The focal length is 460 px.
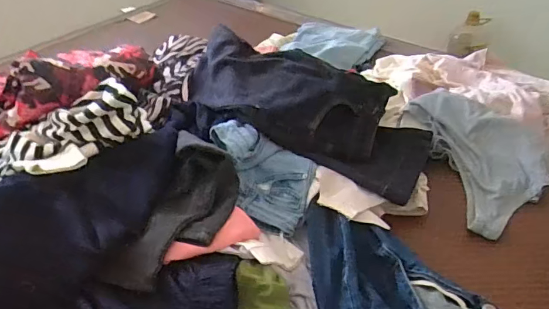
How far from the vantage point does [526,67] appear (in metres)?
1.59

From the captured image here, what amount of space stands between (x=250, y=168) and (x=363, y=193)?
0.20 m

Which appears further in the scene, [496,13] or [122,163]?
[496,13]

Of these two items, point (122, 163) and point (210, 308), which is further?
point (122, 163)

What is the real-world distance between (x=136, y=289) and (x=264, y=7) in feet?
3.77

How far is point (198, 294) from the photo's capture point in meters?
0.60

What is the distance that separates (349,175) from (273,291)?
9.66 inches

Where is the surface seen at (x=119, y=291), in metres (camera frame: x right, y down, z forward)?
(-0.213, 0.188, 0.627)

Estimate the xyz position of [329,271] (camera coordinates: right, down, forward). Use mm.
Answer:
(76, 163, 632)

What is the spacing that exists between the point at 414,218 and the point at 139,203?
444 mm

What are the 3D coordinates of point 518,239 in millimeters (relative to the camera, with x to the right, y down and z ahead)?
(373, 129, 694)

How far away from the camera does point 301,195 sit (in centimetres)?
75.3

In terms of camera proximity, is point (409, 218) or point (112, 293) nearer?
point (112, 293)

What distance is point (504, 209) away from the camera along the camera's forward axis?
742 millimetres

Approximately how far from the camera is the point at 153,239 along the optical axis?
26.62 inches

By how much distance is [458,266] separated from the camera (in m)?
0.71

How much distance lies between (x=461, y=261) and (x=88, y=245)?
568 mm

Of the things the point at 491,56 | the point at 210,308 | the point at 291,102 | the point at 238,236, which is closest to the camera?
the point at 210,308

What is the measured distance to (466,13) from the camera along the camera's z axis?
1841 mm

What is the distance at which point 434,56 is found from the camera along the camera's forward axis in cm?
110.8

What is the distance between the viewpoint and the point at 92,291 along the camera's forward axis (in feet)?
2.07

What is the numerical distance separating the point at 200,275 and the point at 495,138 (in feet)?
1.87

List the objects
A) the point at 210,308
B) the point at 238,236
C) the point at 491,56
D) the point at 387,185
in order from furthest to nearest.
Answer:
the point at 491,56 > the point at 387,185 > the point at 238,236 > the point at 210,308
